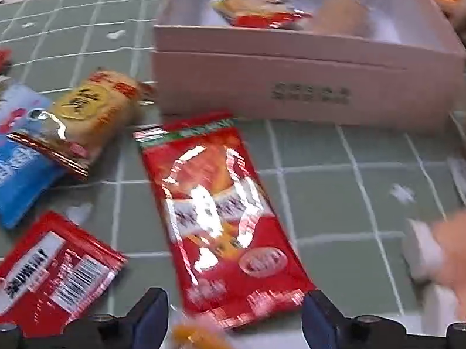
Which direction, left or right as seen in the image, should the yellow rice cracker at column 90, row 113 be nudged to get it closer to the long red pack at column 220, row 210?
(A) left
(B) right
B
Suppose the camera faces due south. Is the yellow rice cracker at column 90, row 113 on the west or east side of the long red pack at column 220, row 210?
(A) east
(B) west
A
